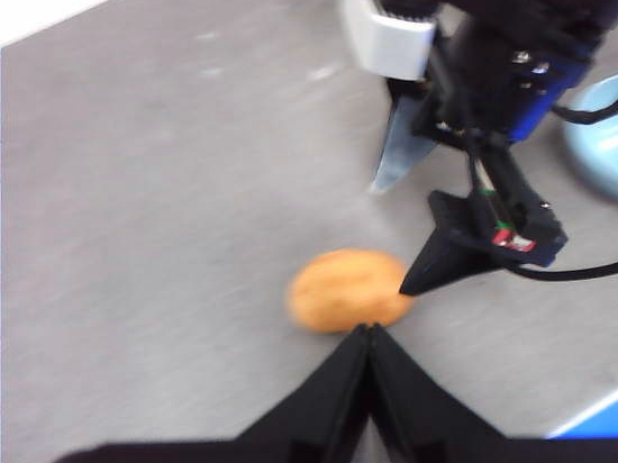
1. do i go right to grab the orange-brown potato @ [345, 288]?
no
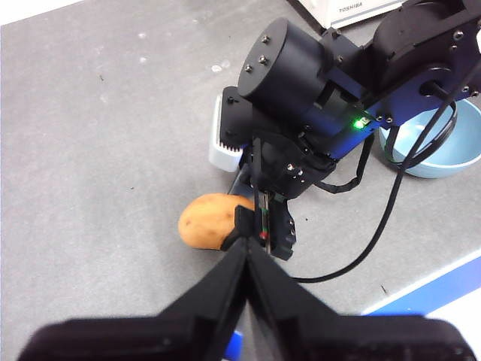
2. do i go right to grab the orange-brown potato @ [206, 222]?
no
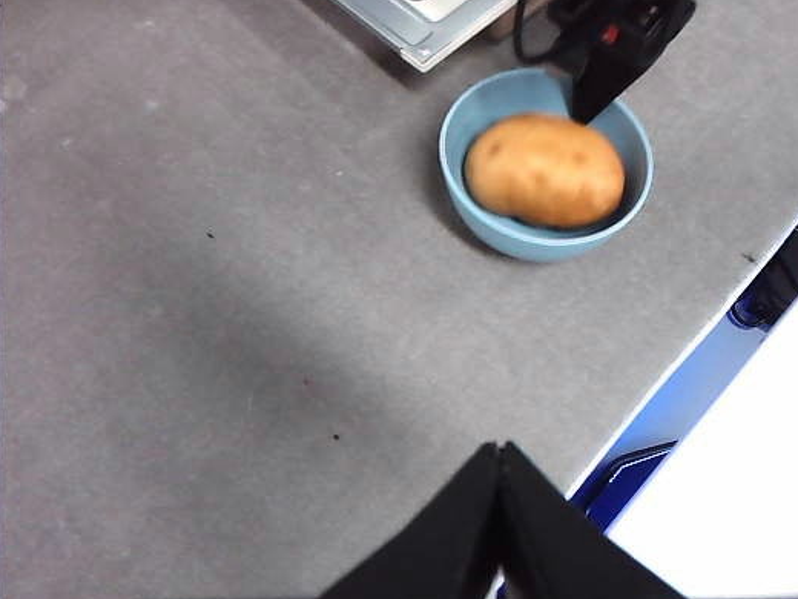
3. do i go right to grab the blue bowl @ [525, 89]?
yes
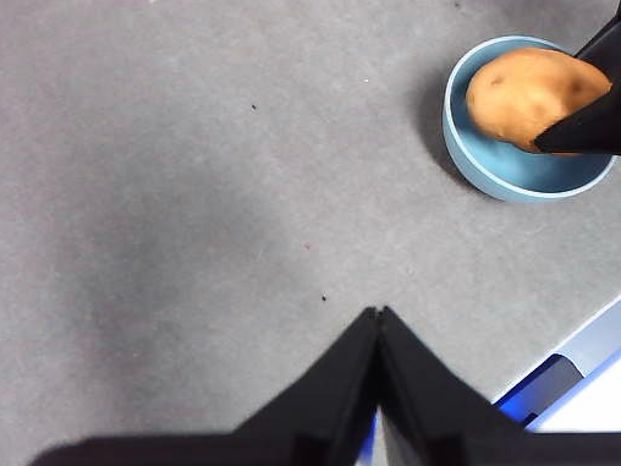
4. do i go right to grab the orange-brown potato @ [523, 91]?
yes
